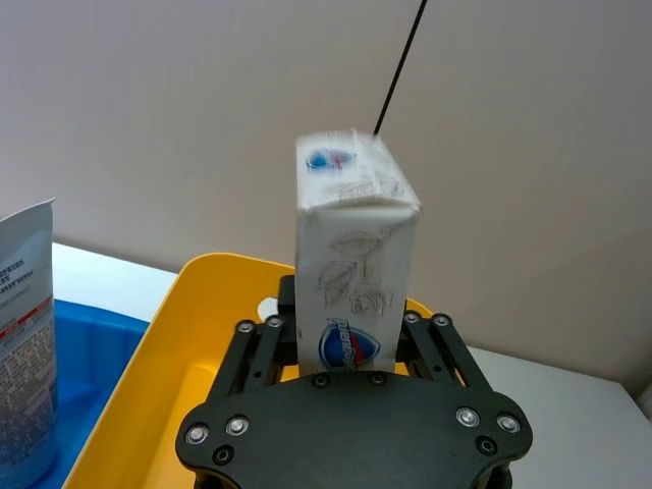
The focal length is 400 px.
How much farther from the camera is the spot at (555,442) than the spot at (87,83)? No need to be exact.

5 centimeters

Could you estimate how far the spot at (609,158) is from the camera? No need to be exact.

36 centimeters

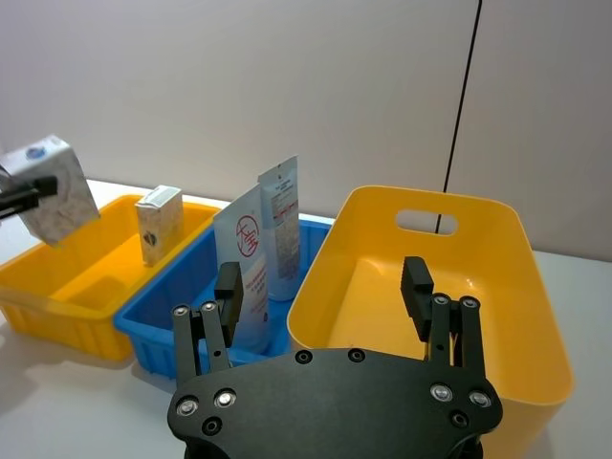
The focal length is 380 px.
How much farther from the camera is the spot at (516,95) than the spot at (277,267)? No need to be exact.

7 centimeters

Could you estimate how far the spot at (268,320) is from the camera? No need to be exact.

38 centimeters

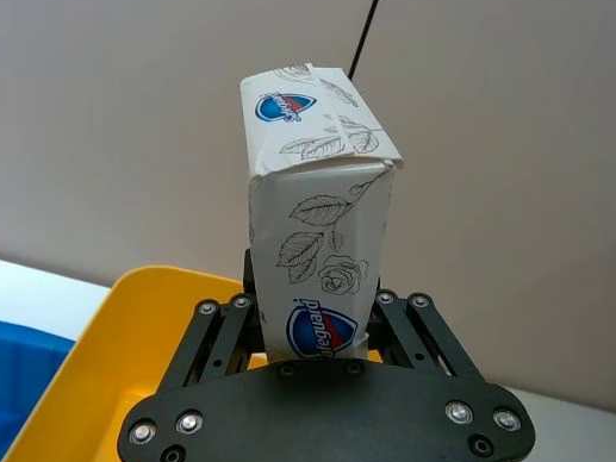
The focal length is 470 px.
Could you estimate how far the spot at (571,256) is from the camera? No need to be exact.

43 centimeters

